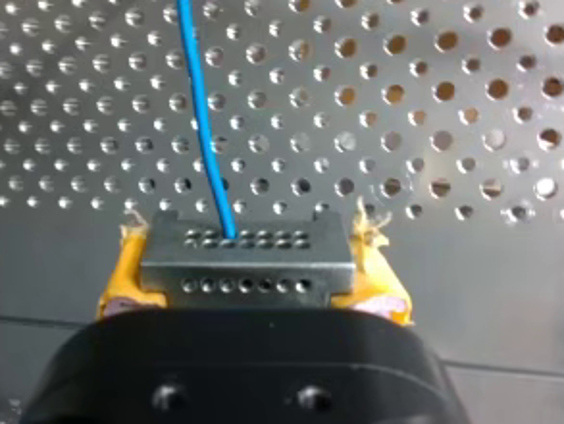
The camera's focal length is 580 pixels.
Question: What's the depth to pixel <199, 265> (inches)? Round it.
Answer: 4in or so.

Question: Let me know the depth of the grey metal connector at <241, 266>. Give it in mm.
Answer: Maybe 114mm.

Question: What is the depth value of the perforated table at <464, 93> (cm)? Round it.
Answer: 26cm, roughly.

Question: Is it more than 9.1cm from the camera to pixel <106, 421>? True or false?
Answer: false

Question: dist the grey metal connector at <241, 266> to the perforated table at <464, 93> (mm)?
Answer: Just about 184mm.

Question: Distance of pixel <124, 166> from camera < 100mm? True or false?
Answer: false

